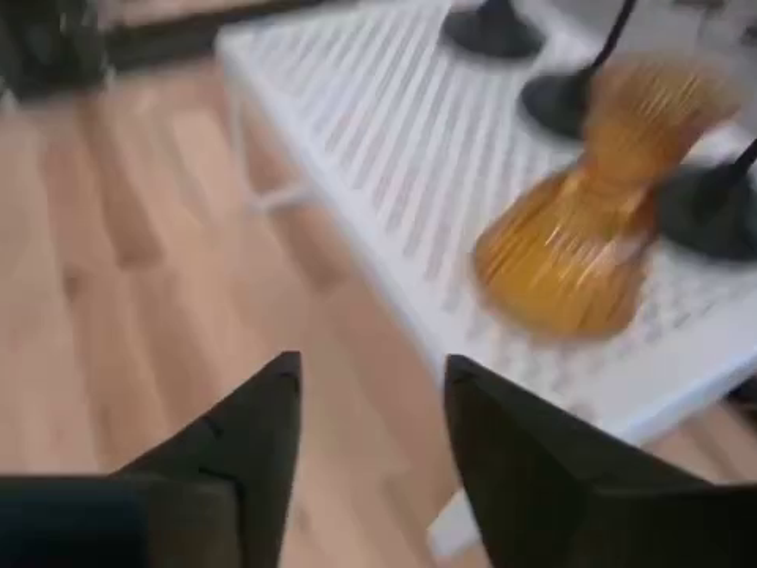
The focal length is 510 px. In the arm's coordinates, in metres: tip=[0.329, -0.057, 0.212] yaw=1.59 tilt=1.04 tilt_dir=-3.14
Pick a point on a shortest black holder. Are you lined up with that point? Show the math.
Shortest black holder: at (723, 221)
Where the gripper would land if lowered straight down: below the picture
Gap right in the picture ≈ 0.161 m
Gap up in the picture ≈ 0.106 m
Picture right, in the arm's axes = (cos(yaw), sin(yaw)) = (cos(1.59), sin(1.59)) = (-0.019, 1.000)
Picture up, in the arm's axes = (-sin(yaw), cos(yaw)) = (-1.000, -0.019)
Move = gap right × picture right + gap up × picture up = 0.161 × (-0.019, 1.000) + 0.106 × (-1.000, -0.019) = (-0.109, 0.159) m
Goal = tip + move = (0.329, -0.057) + (-0.109, 0.159) = (0.220, 0.102) m
Distance to move = √((-0.109)² + 0.159²) = 0.193 m
Lined up (within 0.02 m)? 0.193 ≥ 0.02, so no
